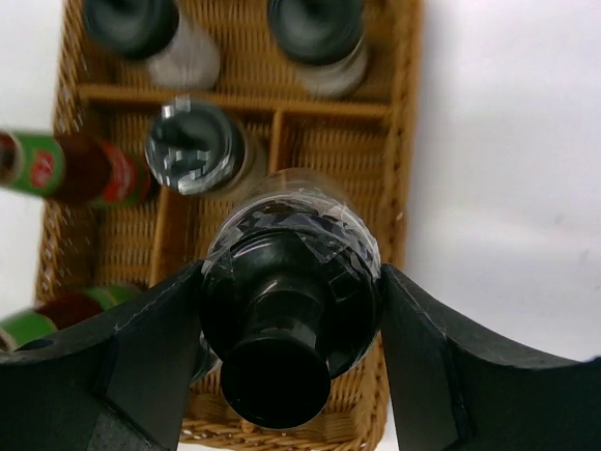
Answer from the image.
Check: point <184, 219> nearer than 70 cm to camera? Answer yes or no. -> yes
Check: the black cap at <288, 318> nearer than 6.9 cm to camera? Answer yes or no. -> no
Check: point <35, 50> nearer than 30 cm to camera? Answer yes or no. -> no
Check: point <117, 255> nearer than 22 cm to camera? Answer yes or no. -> no
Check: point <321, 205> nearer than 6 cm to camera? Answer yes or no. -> no
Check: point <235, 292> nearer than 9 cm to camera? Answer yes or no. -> no
